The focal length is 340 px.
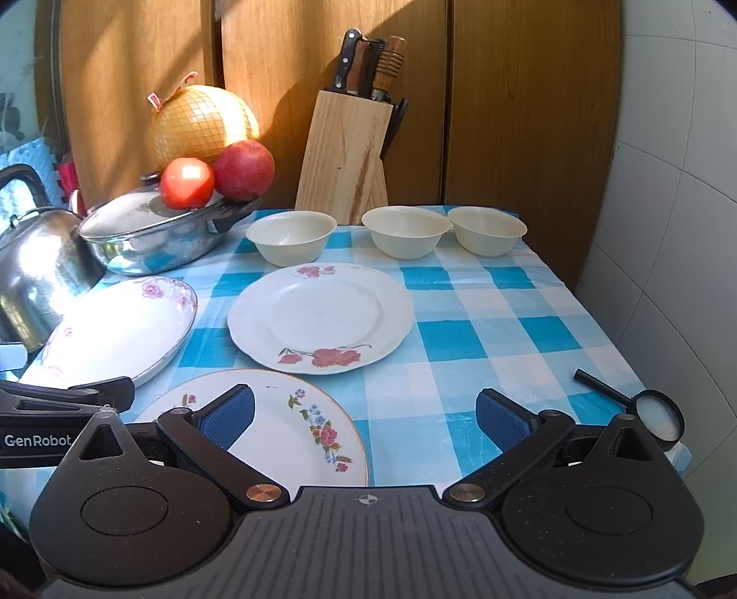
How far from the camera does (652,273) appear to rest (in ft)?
1.543

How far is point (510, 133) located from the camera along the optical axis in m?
0.517

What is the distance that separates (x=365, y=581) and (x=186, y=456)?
5.0 centimetres

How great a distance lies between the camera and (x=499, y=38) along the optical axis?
1.334 ft

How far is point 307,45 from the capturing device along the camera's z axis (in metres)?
0.418

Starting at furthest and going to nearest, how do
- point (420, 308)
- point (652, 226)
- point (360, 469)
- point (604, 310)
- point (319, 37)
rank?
point (604, 310) → point (652, 226) → point (319, 37) → point (420, 308) → point (360, 469)

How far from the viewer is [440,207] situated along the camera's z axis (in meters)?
0.596

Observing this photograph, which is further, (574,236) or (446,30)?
(574,236)

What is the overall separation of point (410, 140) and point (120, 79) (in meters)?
0.568

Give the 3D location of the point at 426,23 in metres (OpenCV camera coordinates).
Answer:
(0.094, -0.465, 0.403)

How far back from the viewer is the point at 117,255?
35.6 centimetres

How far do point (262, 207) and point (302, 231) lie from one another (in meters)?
0.181

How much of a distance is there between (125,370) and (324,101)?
0.421 meters

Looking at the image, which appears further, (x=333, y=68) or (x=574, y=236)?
(x=574, y=236)

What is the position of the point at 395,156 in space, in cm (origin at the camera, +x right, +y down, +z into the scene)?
(4.8, -26.8, 54.9)

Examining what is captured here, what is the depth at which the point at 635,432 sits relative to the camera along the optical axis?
0.066 m

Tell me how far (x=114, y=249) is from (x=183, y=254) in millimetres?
97

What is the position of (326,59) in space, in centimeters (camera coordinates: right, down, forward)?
(-6.6, -40.1, 43.7)

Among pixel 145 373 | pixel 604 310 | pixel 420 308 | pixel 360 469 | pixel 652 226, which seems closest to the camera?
pixel 360 469

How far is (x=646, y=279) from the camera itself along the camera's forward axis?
48.8cm

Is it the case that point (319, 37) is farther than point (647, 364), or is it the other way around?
point (647, 364)

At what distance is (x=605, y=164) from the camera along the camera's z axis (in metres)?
0.542

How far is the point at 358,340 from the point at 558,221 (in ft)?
1.856
